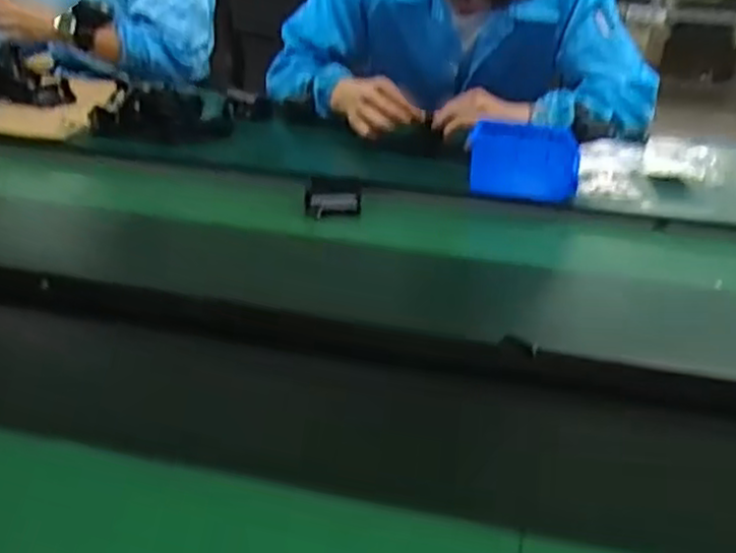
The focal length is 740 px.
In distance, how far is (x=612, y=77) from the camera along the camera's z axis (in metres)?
1.110

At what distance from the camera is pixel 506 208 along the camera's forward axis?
921mm

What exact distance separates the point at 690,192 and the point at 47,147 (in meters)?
0.903

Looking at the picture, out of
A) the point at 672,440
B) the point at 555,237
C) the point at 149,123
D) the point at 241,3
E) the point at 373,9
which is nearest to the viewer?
the point at 672,440

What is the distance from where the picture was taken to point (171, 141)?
1.062m

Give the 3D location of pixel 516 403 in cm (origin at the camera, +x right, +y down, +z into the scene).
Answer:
(16.3, 13.9, 81.4)

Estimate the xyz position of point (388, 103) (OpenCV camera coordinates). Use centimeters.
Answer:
(2.9, -23.7, 101.7)

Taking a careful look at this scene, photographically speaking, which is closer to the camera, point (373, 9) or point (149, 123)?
point (149, 123)

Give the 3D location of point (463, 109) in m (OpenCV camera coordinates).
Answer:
(0.128, -0.226, 1.003)

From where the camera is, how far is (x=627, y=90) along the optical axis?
1.115m

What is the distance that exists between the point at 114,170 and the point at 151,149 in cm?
6.0

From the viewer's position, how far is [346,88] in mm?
1076

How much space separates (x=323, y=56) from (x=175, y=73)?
277mm

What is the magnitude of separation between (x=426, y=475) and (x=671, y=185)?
0.537 m

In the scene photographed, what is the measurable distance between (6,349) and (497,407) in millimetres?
521

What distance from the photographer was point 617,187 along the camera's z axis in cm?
95.2

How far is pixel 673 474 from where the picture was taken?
0.770m

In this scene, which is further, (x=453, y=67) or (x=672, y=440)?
(x=453, y=67)

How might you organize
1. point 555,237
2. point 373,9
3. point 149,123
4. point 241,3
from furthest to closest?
1. point 241,3
2. point 373,9
3. point 149,123
4. point 555,237

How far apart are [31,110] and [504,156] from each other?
27.07 inches

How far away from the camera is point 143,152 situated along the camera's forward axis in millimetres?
1064

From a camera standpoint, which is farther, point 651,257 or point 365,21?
point 365,21

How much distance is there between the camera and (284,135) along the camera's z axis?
1.157m
